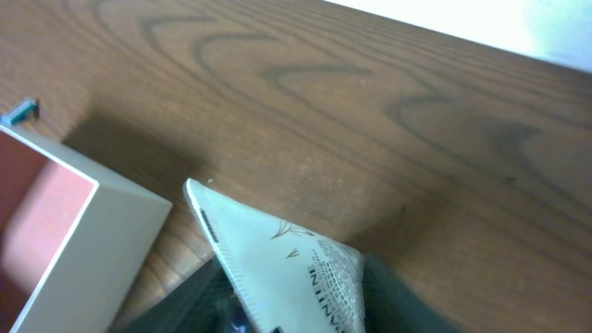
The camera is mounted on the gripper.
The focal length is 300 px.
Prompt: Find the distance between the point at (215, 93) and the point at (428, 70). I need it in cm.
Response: 22.0

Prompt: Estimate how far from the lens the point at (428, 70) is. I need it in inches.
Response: 11.1

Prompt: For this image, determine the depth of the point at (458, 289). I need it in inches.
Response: 8.9

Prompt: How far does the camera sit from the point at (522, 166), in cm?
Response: 24.1

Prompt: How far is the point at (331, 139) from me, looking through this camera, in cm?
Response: 28.6

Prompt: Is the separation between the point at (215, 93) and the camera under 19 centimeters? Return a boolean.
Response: False

